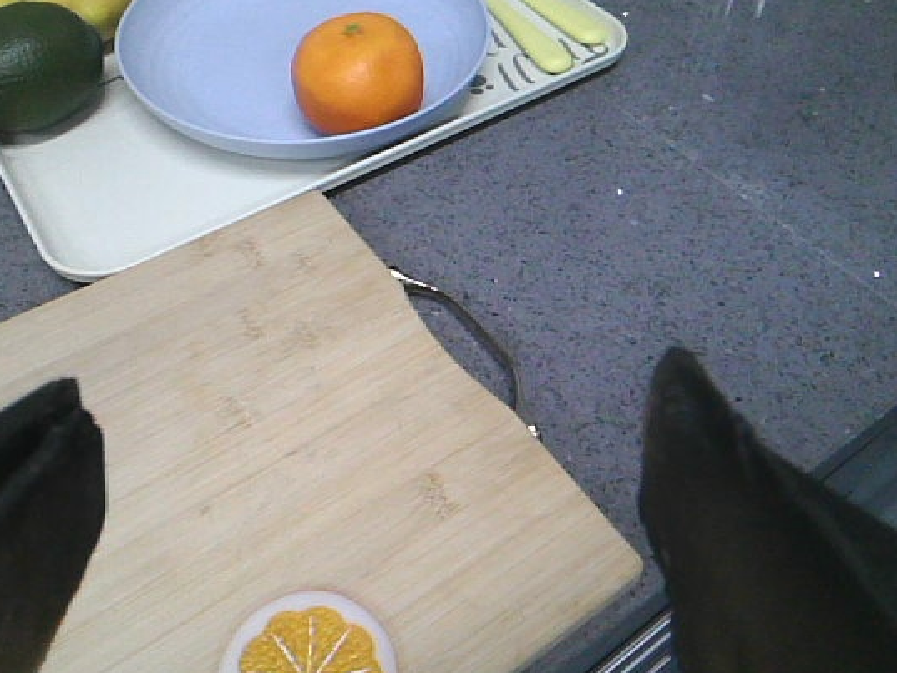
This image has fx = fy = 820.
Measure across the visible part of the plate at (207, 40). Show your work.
Real size ≈ 21.9 cm
Edge pixels: (117, 45), (488, 45)
Apparent size = 488 − 117 = 371 px
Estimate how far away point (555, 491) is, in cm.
31.4
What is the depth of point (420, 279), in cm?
40.6
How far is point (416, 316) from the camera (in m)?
0.370
